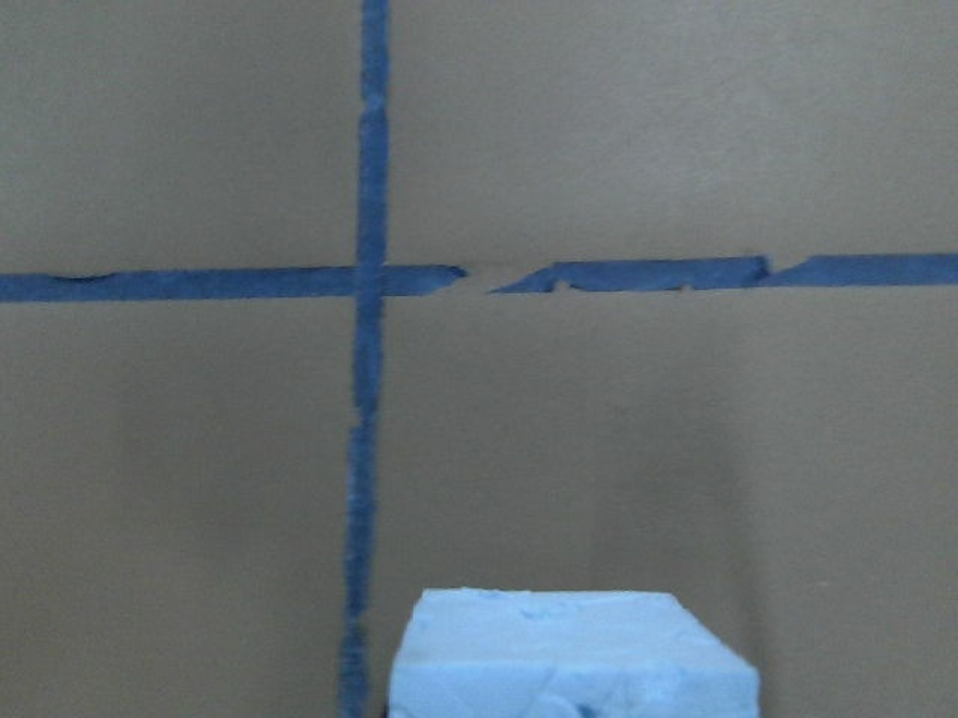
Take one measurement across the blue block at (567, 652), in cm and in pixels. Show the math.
Physical size ≈ 5.4 cm
Opposite edges: (398, 652), (732, 652)
Size in pixels = 732 - 398 = 334 px
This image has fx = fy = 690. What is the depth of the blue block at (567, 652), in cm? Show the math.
Depth = focal length · physical size / size in pixels = 690 · 5.4 / 334 = 11.2 cm
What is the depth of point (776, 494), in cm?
21.0
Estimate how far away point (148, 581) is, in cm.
22.0
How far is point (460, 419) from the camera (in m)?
0.220
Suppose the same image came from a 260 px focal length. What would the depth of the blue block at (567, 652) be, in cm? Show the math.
Depth = focal length · physical size / size in pixels = 260 · 5.4 / 334 = 4.2 cm
